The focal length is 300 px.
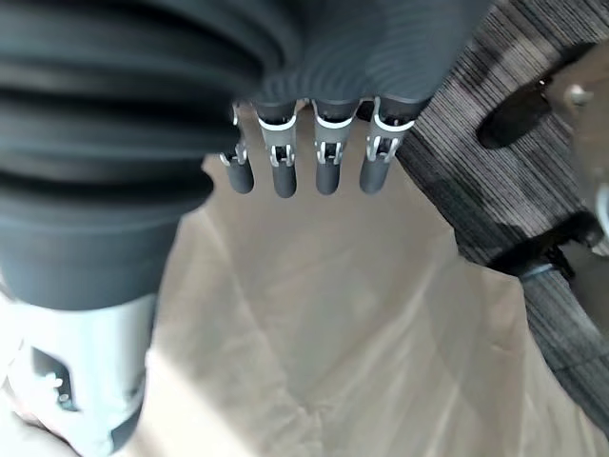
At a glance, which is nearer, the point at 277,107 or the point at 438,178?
the point at 277,107

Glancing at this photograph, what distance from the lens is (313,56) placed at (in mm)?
69

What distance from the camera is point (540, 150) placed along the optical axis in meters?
0.600

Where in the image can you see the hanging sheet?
(333,333)

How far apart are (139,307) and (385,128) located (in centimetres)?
10.7

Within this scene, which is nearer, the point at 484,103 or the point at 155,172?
the point at 155,172

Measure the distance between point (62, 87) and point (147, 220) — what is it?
2.6 cm

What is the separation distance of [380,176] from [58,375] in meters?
0.165

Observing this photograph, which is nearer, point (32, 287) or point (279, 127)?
point (32, 287)

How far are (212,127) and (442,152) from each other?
0.711m

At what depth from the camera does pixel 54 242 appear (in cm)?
6.0

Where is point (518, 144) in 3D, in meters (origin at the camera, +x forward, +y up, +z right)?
(0.611, 0.200, 0.462)

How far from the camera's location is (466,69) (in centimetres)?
56.9

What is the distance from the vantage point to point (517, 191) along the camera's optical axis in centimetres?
65.1

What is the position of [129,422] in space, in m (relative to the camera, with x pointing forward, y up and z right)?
(0.127, -0.075, -0.067)

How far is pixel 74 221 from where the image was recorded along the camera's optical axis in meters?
0.056

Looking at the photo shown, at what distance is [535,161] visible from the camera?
0.612m

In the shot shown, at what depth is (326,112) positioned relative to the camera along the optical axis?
0.119 m
